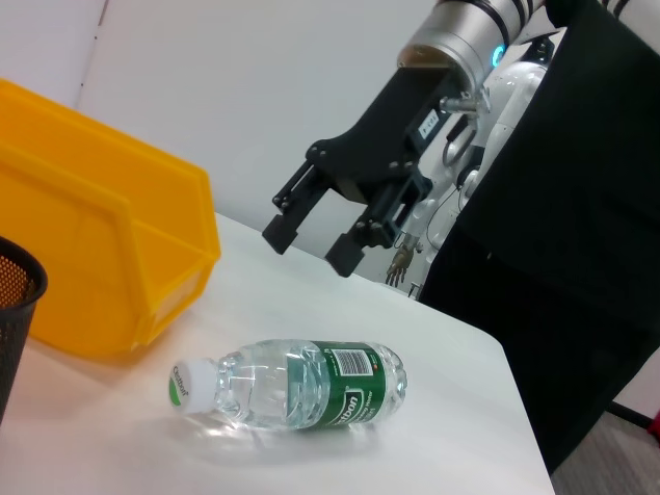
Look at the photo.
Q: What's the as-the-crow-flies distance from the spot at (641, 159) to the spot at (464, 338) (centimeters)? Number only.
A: 41.9
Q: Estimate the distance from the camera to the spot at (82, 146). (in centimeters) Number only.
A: 49.9
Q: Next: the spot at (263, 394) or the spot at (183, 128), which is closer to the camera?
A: spot at (263, 394)
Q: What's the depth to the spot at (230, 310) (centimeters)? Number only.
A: 56.8
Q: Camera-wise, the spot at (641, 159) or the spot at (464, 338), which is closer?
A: spot at (464, 338)
